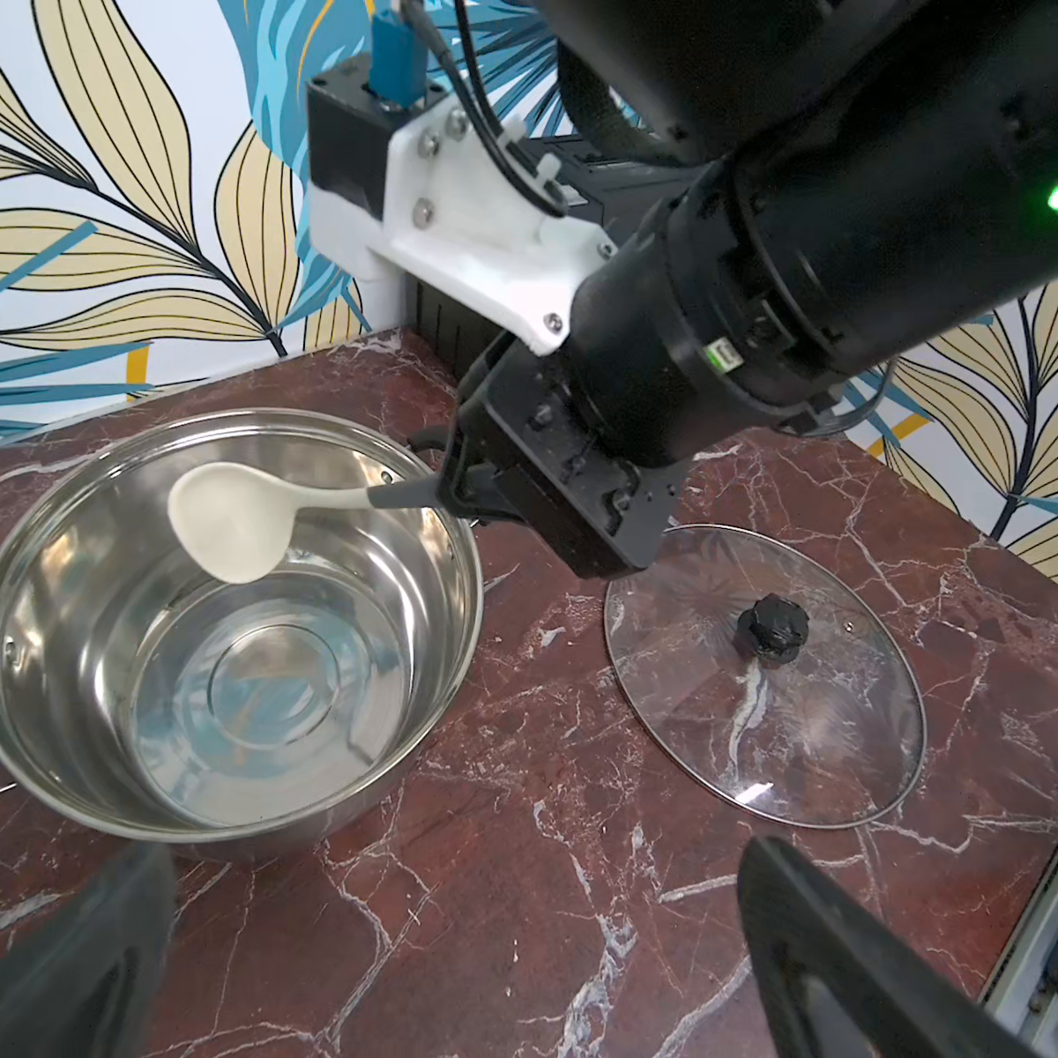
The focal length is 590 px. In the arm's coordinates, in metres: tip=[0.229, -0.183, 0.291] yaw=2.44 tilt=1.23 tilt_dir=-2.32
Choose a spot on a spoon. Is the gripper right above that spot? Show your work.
Spoon: pixel (234, 509)
Going straight down, the gripper lands at: (378, 1039)
Offset right in the image ~ -0.116 m
Offset up in the image ~ 0.237 m
Image right, in the arm's axes = (cos(yaw), sin(yaw)) = (cos(2.44), sin(2.44)) = (-0.764, 0.645)
Image up, in the arm's axes = (-sin(yaw), cos(yaw)) = (-0.645, -0.764)
Move = offset right * image right + offset up * image up = -0.116 * (-0.764, 0.645) + 0.237 * (-0.645, -0.764) = (-0.064, -0.256) m
Goal = tip + move = (0.229, -0.183) + (-0.064, -0.256) = (0.165, -0.439) m
Distance to move = sqrt((-0.064)**2 + (-0.256)**2) = 0.264 m
Lined up (within 0.02 m)? 0.264 >= 0.02, so no
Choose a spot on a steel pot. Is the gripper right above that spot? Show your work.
Steel pot: pixel (204, 714)
Going straight down, the gripper lands at: (378, 1039)
Offset right in the image ~ -0.128 m
Offset up in the image ~ 0.155 m
Image right, in the arm's axes = (cos(yaw), sin(yaw)) = (cos(2.44), sin(2.44)) = (-0.764, 0.645)
Image up, in the arm's axes = (-sin(yaw), cos(yaw)) = (-0.645, -0.764)
Move = offset right * image right + offset up * image up = -0.128 * (-0.764, 0.645) + 0.155 * (-0.645, -0.764) = (-0.002, -0.201) m
Goal = tip + move = (0.229, -0.183) + (-0.002, -0.201) = (0.227, -0.384) m
Distance to move = sqrt((-0.002)**2 + (-0.201)**2) = 0.201 m
Lined up (within 0.02 m)? 0.201 >= 0.02, so no
